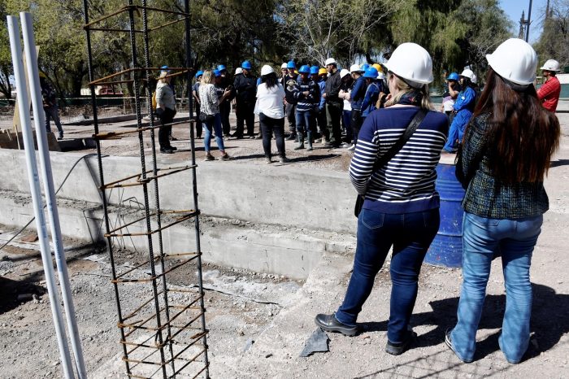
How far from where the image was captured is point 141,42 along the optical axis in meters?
21.0

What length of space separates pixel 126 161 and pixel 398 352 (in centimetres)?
479

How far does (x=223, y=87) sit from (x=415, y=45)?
8.78 m

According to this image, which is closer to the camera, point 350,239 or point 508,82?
point 508,82

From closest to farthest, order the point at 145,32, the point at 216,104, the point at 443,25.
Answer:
the point at 145,32 < the point at 216,104 < the point at 443,25

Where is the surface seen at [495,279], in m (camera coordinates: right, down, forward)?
(1.73, 0.74, 3.88)

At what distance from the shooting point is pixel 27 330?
15.7 feet

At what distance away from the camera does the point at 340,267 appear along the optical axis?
4.48 m

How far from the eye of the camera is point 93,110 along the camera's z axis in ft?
6.81

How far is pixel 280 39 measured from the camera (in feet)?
80.1

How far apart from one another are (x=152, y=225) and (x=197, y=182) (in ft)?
2.85

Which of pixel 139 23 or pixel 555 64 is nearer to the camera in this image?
pixel 555 64

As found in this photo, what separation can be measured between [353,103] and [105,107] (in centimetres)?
2082

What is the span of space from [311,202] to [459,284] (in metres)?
1.98

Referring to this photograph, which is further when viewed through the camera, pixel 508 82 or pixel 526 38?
pixel 526 38

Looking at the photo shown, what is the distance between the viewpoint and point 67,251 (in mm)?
6598

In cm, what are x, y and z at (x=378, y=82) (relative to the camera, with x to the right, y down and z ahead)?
(169, -192, 849)

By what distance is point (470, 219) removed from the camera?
264cm

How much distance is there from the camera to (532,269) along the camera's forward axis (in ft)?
13.1

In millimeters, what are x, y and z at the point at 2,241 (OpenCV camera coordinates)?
(-4167, 773, 6965)

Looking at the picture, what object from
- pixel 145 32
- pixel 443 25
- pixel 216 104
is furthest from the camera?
pixel 443 25

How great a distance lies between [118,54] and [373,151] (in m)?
26.0

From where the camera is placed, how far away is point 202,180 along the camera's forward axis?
600 cm
